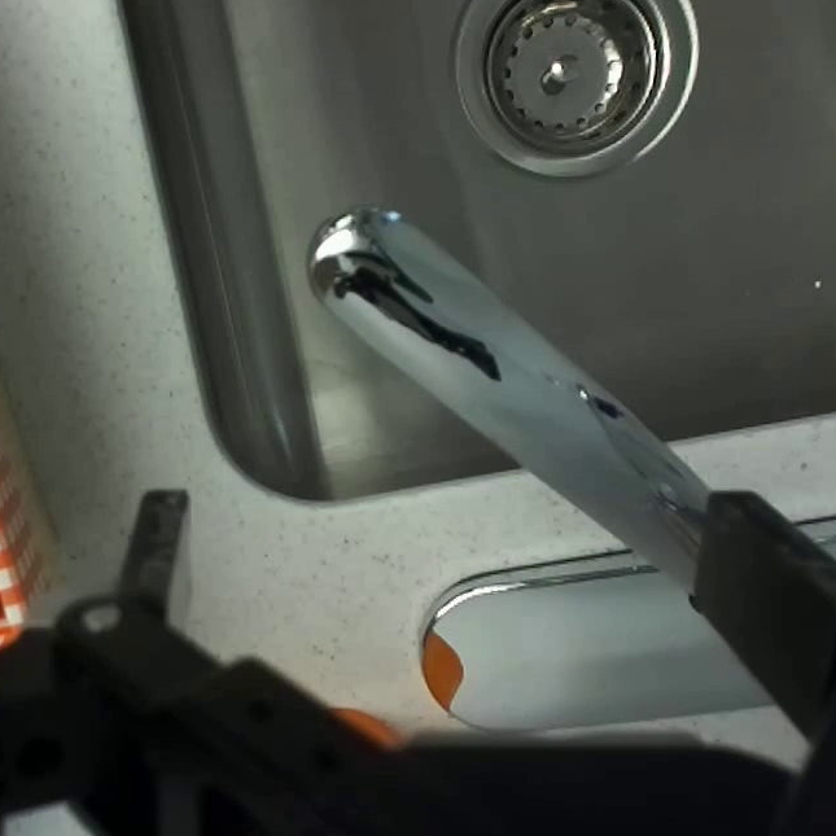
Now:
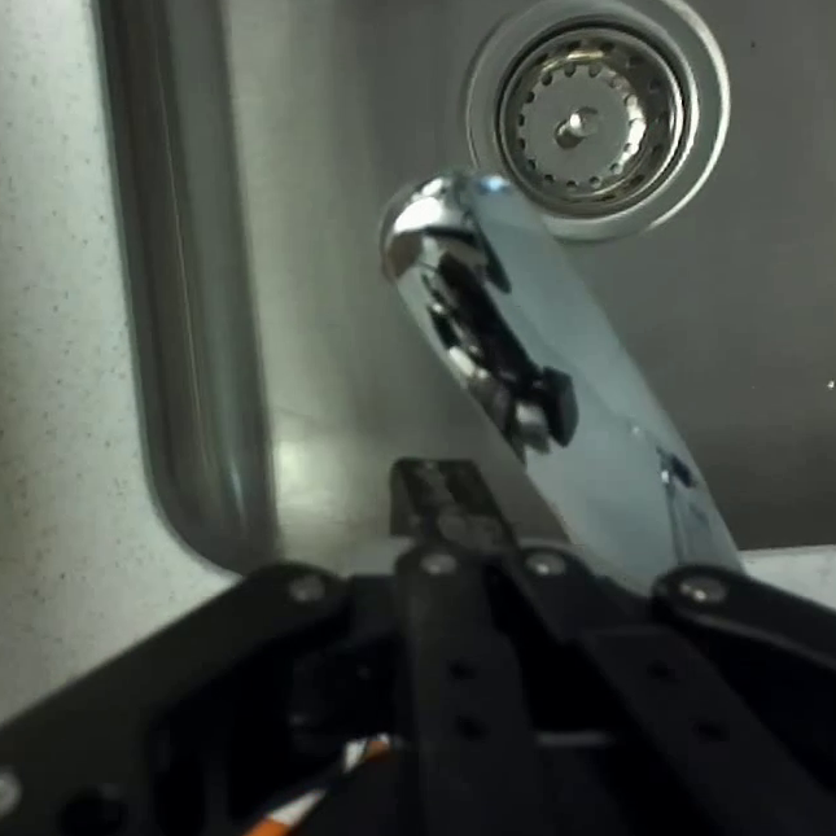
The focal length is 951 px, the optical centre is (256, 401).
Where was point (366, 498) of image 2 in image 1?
[398, 433]
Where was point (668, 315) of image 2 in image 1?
[660, 237]
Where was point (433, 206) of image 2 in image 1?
moved
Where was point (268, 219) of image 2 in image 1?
[285, 189]
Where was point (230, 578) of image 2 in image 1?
[294, 503]
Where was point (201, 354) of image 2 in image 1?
[237, 318]
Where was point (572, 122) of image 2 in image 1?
[554, 70]
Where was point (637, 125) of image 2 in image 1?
[614, 66]
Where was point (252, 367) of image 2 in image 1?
[284, 325]
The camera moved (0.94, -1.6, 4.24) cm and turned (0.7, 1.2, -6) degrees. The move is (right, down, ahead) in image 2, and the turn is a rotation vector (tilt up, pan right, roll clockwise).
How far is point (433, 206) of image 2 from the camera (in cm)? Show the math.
In image 1: it moved, so can't triangulate
Depth ≈ 15.8 cm
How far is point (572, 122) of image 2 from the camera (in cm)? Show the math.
In image 1: (554, 70)
Lens distortion: small
With the camera's turn undone = (554, 70) rotated by (-0.7, -1.2, 6) degrees = (563, 117)
Shift in x = 563 - 572 = -9 px, too small to triangulate
Depth ≈ 44.3 cm
